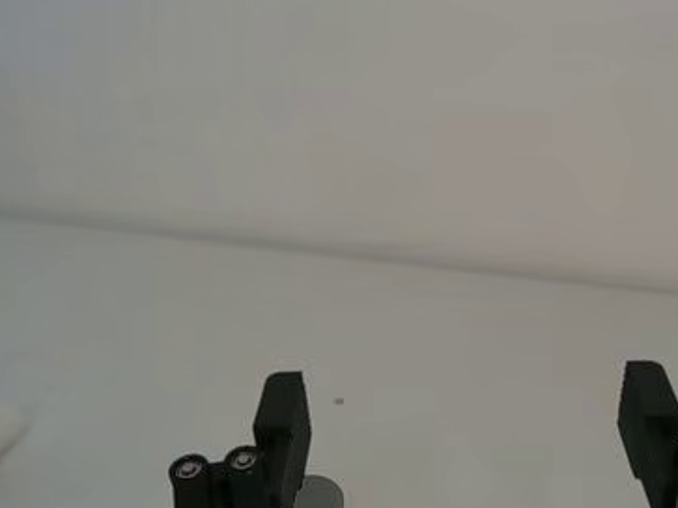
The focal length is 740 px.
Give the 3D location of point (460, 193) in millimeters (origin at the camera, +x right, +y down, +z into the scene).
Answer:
(88, -43, 524)

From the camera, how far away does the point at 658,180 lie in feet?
1.578

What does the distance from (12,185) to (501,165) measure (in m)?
0.388

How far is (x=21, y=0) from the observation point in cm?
53.9

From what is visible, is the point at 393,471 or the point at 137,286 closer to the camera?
the point at 393,471

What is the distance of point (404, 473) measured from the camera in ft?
1.206

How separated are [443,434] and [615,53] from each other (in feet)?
0.851

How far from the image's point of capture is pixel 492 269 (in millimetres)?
547

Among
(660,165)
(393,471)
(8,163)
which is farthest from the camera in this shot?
(8,163)

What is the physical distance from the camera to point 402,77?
1.616 feet

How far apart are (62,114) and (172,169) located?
0.088 m

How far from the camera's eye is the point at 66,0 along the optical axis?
531 millimetres

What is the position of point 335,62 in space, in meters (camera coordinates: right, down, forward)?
(-0.001, -0.127, 0.500)

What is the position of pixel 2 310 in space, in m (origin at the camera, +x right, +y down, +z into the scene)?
(-0.219, 0.039, 0.512)

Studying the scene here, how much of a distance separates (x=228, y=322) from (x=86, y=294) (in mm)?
108

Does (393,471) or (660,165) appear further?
(660,165)

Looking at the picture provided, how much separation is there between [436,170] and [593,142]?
0.110m

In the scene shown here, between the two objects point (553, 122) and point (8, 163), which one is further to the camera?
point (8, 163)

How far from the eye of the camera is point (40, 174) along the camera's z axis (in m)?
0.612

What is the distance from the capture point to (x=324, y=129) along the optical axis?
0.527 metres

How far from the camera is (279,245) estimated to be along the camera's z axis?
0.583 meters

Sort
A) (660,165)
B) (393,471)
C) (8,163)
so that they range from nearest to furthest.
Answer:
(393,471), (660,165), (8,163)

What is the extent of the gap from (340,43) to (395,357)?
0.208 meters
